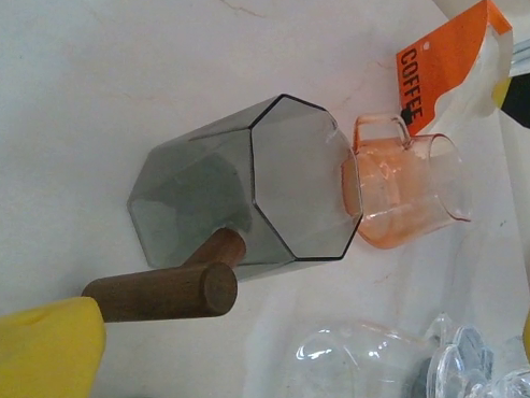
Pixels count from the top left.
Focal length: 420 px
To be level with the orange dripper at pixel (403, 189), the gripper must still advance 0.236 meters.
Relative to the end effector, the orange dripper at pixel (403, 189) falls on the right.
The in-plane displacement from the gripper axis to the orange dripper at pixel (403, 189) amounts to 0.077 meters right and 0.100 meters down.
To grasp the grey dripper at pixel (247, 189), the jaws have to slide left.
